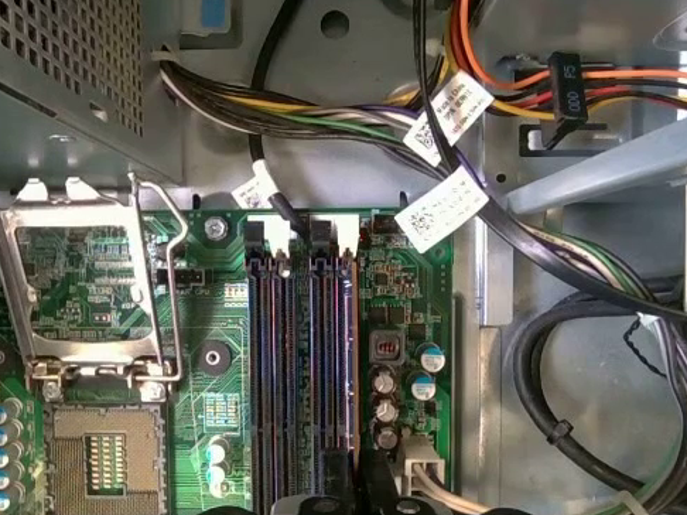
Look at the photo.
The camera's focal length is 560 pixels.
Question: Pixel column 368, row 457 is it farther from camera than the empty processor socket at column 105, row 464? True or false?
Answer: False

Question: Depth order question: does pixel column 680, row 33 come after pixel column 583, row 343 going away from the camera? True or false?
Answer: False

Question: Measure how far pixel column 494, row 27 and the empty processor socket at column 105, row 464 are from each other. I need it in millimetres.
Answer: Just about 185 millimeters.

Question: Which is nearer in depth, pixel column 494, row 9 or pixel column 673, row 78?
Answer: It looks like pixel column 494, row 9 is nearer.

